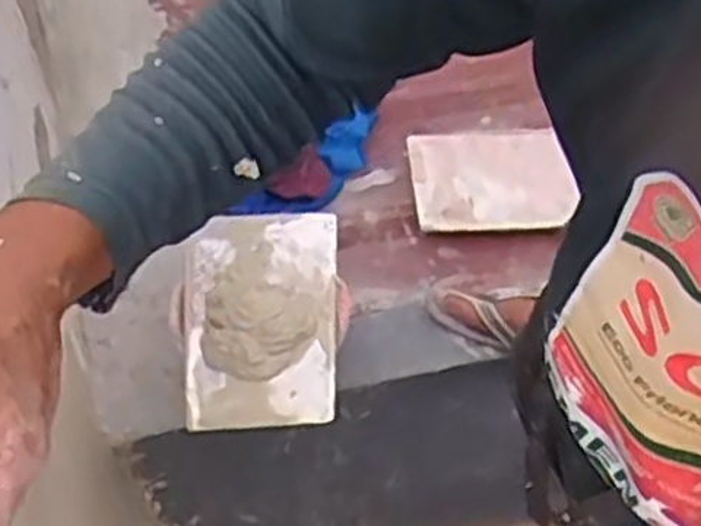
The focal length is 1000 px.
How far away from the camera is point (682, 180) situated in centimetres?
30.4

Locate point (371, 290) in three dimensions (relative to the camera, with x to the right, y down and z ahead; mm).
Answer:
(35, 44, 1642)

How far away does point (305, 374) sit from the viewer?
4.173 ft

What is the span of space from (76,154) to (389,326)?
1165 mm

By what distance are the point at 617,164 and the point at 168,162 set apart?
0.648 ft

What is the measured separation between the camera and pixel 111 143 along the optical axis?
17.12 inches

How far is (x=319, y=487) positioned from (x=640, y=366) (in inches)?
57.42

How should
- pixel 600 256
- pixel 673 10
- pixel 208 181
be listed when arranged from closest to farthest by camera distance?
pixel 673 10, pixel 600 256, pixel 208 181

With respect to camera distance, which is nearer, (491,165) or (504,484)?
(491,165)

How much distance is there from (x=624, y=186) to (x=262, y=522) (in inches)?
63.28

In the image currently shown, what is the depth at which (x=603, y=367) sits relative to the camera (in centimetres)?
40.6

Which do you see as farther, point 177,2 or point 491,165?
point 177,2

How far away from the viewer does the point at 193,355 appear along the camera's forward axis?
127.9 cm

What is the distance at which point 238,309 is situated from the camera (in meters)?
1.30

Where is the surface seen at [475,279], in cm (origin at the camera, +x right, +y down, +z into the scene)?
(19.7, 2.6, 156.7)

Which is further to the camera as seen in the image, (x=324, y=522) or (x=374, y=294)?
(x=324, y=522)

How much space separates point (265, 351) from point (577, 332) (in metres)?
0.90

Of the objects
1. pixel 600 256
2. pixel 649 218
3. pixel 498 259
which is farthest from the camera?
pixel 498 259

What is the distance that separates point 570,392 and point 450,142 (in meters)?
1.24

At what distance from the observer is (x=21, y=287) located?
38.0 cm

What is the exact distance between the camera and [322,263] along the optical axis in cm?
141.5

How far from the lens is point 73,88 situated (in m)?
1.82

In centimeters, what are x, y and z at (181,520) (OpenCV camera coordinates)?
(-28.9, 44.2, 172.1)
